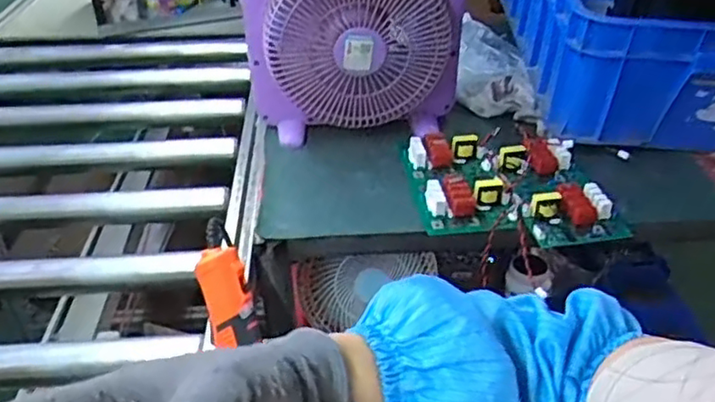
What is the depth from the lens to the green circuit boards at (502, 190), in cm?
88.3
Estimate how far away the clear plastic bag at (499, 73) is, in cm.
111.4
